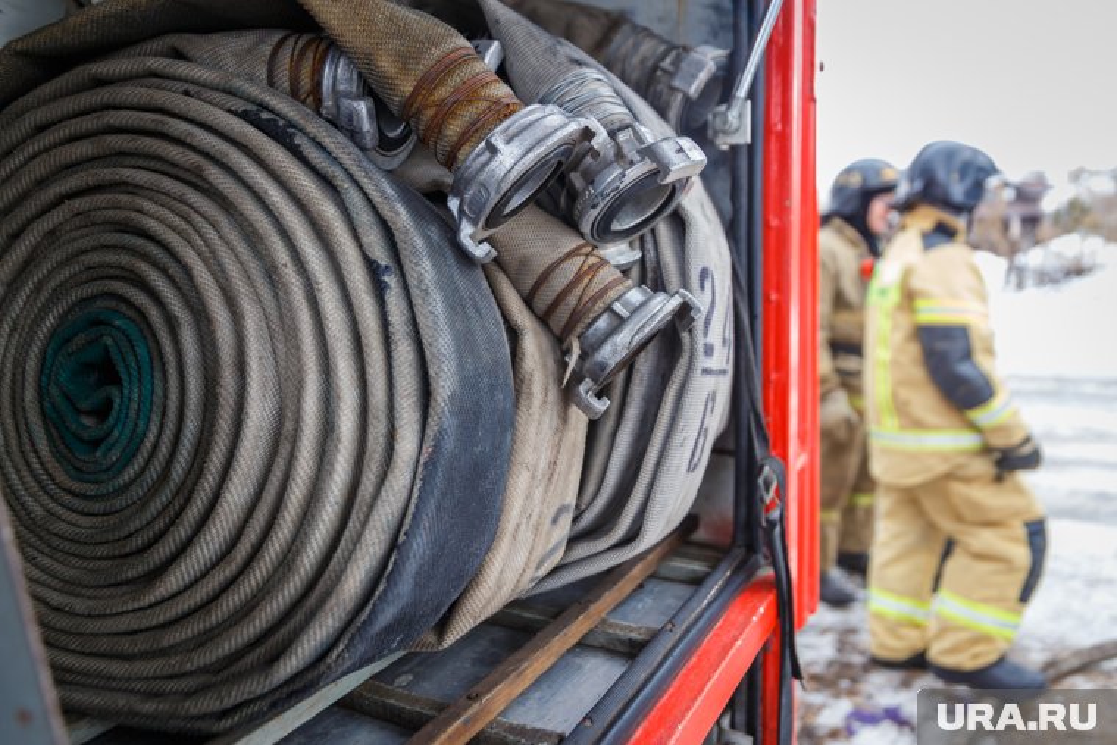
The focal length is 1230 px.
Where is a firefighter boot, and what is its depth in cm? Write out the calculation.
Location: (995, 676)
Edges: (931, 670), (1045, 679)
Size in pixels = sqrt((1045 - 931)^2 + (679 - 670)^2) = 114 px
Actual size ≈ 27.0 cm
Distance = focal length * actual size / size in pixels = 1230 * 27.0 / 114 = 291.3 cm
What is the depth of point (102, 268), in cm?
113.8
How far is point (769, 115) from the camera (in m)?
1.74
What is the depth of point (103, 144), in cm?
115.8
